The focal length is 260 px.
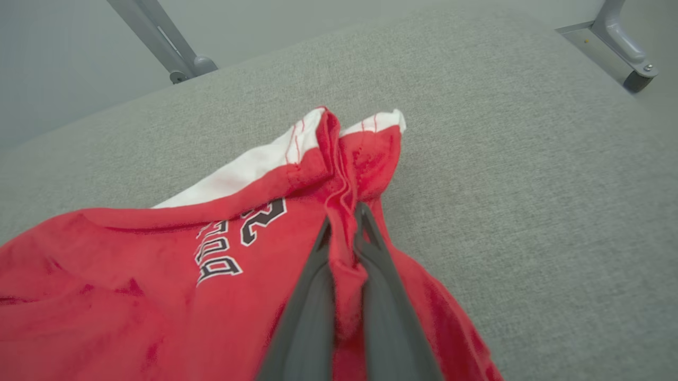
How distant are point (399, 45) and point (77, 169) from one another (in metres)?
0.308

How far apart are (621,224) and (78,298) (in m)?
0.303

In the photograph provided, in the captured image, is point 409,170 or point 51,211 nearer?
point 409,170

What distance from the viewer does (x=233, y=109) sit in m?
0.218

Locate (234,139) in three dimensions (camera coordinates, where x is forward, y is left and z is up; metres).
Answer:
(0.200, 0.080, 0.038)

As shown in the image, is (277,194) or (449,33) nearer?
(277,194)

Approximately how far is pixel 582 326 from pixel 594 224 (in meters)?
0.053

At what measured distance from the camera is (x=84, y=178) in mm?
219

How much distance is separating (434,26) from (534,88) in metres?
0.101

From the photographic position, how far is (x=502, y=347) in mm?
114

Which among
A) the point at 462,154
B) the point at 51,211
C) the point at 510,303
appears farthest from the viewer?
the point at 51,211

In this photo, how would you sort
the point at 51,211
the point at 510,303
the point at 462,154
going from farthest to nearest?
the point at 51,211 → the point at 462,154 → the point at 510,303

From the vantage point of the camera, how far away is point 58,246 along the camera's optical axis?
15.7 cm

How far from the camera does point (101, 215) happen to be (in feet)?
0.540

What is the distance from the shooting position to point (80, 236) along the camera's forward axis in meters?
0.160

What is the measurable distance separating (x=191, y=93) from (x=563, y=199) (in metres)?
0.298

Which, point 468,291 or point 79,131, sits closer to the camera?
point 468,291

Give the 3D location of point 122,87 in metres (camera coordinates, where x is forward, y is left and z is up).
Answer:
(0.548, 0.467, 0.222)

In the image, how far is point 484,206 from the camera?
144 mm

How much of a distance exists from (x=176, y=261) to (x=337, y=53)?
203mm

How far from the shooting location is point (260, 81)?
0.231 m

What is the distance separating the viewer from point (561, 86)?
17.4 cm

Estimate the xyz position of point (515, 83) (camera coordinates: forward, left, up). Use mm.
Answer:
(181, -126, 75)
